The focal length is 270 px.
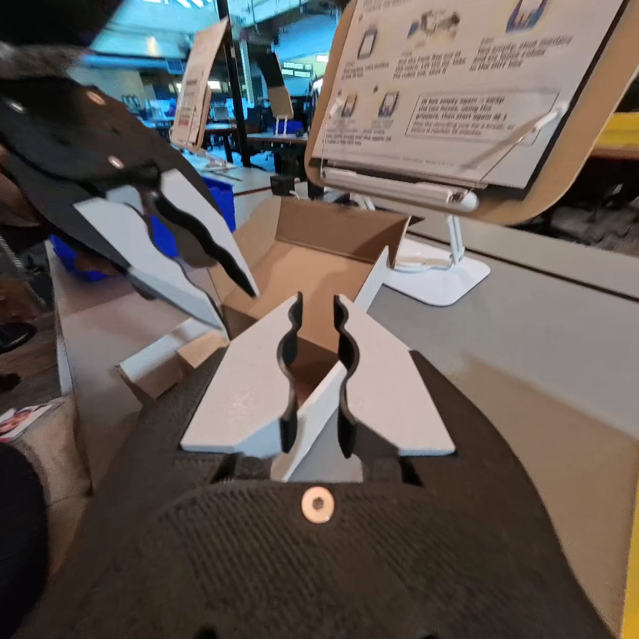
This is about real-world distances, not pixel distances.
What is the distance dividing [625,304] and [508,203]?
10.31 inches

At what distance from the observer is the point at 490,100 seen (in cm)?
24.9

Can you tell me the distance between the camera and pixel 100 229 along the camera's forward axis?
0.484 feet

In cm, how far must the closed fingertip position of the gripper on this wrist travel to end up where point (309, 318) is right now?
9.6

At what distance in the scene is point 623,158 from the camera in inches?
42.77

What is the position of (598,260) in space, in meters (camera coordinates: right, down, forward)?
(0.467, -0.099, 0.448)

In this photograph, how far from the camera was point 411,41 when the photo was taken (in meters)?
0.296

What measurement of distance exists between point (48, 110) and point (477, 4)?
0.365m

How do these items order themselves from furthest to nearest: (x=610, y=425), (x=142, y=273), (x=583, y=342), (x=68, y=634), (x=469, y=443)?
1. (x=583, y=342)
2. (x=610, y=425)
3. (x=142, y=273)
4. (x=469, y=443)
5. (x=68, y=634)

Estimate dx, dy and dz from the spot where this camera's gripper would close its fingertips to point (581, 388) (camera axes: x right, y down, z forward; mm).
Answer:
(246, 79, 98)

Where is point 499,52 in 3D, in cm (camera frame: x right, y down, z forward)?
(16.3, -24.2, 24.3)

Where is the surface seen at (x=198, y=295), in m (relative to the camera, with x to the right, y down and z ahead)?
(-0.078, -0.016, 0.174)

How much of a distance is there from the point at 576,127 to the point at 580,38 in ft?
0.212

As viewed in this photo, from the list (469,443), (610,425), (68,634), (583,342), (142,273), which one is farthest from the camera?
(583,342)

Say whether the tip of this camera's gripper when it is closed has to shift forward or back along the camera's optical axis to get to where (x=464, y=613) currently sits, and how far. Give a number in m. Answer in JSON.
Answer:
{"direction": "back", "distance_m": 0.114}

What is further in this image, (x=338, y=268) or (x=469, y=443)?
(x=338, y=268)

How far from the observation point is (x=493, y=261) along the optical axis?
46.0 centimetres

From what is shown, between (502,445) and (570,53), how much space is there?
1.062 ft

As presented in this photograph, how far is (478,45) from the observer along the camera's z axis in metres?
0.254

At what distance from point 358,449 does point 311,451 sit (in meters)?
0.152

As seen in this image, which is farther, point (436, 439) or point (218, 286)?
point (218, 286)

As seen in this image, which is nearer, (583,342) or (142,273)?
(142,273)

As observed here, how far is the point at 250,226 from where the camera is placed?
29.3cm

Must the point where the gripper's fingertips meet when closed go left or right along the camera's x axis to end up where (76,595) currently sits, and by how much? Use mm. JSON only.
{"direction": "left", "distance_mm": 38}

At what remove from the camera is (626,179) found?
1198 mm

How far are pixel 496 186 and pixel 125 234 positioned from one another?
30.5 centimetres

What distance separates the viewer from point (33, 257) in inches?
87.42
